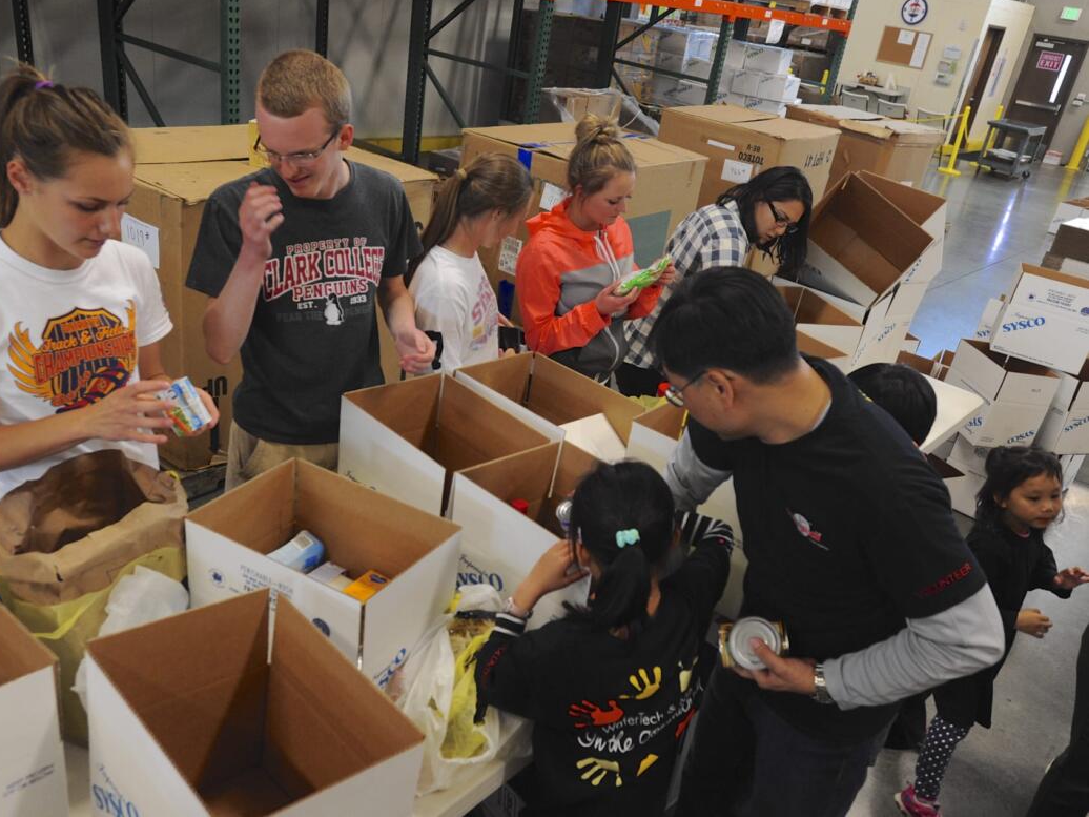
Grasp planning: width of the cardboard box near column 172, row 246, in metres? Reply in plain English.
Something like 0.99 m.
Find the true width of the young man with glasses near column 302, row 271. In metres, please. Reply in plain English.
About 0.42 m.
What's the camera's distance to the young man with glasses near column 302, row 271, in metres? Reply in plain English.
Maybe 2.08 m.
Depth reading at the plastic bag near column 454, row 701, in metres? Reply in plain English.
I'd estimate 1.67 m.
